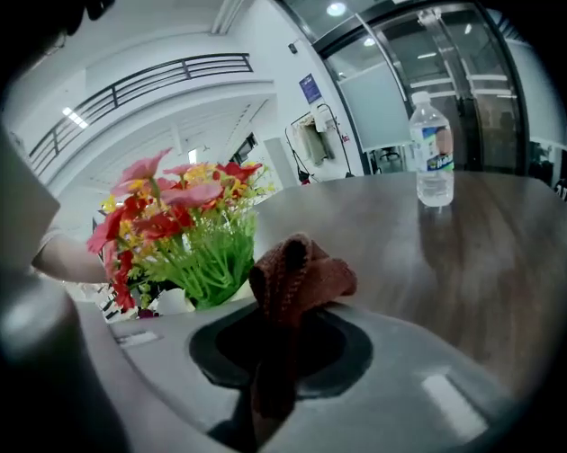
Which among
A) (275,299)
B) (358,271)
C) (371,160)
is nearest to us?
(275,299)

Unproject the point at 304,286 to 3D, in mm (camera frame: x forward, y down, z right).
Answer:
(81, 38, 13)

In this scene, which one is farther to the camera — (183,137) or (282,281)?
(183,137)

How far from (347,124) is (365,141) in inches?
16.66

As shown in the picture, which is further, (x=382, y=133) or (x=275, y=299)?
(x=382, y=133)

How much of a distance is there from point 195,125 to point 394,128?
374.0 centimetres

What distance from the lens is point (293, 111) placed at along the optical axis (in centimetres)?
208.8

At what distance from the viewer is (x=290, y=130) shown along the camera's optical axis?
2.31 metres

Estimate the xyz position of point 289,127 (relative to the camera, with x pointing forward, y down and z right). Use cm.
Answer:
(228.0, -190.7, 11.1)

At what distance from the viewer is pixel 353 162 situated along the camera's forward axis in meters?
2.00

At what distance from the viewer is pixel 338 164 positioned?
211.1 centimetres

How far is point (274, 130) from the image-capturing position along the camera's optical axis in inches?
107.05

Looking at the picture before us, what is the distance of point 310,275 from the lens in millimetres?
82

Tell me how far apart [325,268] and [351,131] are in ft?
8.62

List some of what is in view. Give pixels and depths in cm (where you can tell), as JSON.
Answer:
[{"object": "bunched brown cloth", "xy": [299, 273], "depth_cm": 8.0}, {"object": "clear plastic water bottle", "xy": [433, 155]}, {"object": "pot", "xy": [174, 300]}]

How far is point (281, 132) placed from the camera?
260.1cm

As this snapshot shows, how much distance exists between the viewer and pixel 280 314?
79 millimetres

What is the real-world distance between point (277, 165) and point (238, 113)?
1.79m
